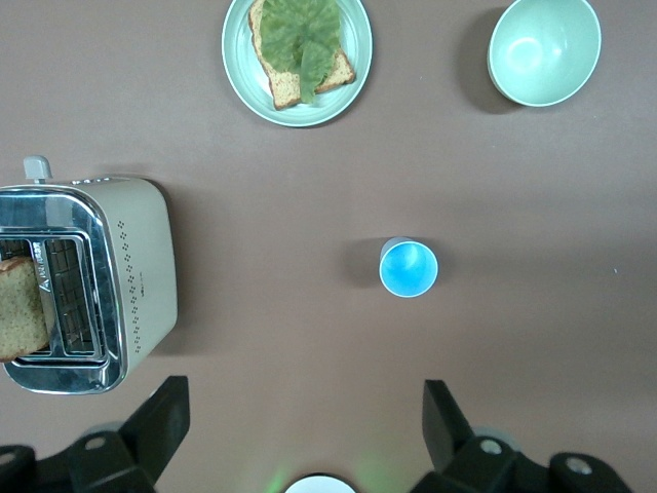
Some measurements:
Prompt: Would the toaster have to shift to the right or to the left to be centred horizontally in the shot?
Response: Right

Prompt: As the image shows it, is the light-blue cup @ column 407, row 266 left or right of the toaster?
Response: Right

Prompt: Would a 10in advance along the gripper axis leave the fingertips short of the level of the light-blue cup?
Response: Yes

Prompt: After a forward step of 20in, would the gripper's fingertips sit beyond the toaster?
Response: Yes

